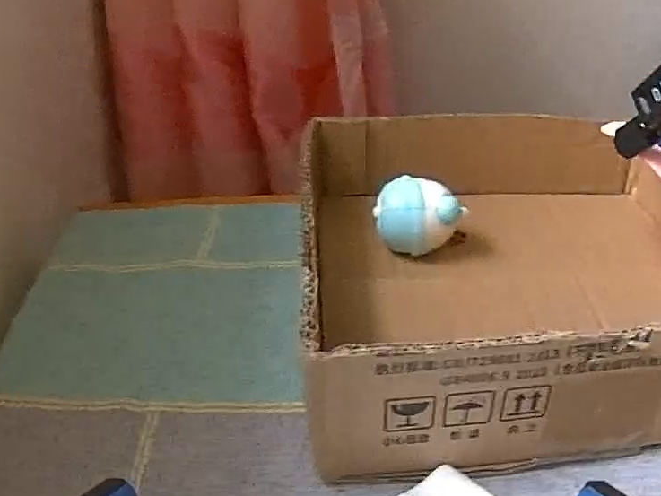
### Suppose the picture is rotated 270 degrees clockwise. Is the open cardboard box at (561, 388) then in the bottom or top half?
Top.

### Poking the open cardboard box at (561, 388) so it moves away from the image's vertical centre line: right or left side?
Left.

